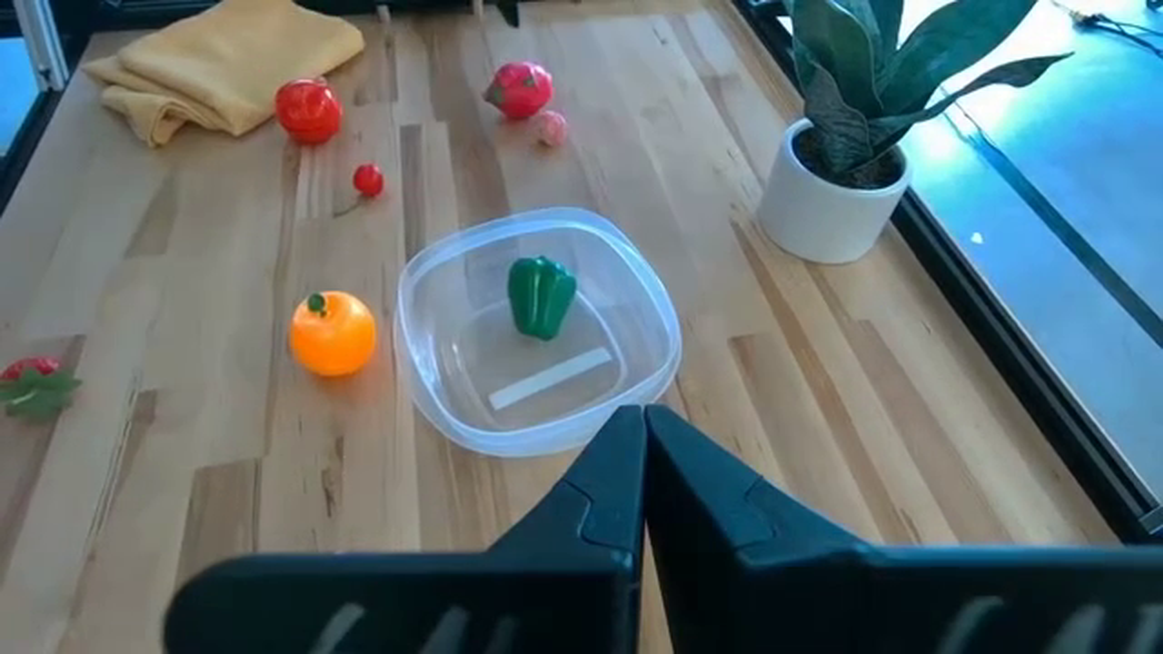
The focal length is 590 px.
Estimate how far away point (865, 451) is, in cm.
38.4
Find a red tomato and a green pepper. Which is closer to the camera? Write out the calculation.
Red tomato: at (309, 109), depth ≈ 51.1 cm
Green pepper: at (542, 284), depth ≈ 39.7 cm
Compare the depths: 39.7 < 51.1
Closer: green pepper
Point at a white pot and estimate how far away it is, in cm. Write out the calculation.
Position in the image: (825, 218)
Edge pixels: (771, 176), (887, 217)
Span in pixels = √((887 - 771)² + (217 - 176)²) = 123 px
Real span ≈ 9.5 cm
Distance from the camera = focal length · real span / span in pixels = 590 · 9.5 / 123 = 45.6 cm
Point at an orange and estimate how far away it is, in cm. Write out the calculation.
Position in the image: (333, 320)
Edge pixels: (332, 291), (332, 375)
Span in pixels = 375 - 291 = 84 px
Real span ≈ 5.4 cm
Distance from the camera = focal length · real span / span in pixels = 590 · 5.4 / 84 = 37.9 cm
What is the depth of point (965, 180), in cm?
173.4
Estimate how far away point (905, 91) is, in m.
0.401
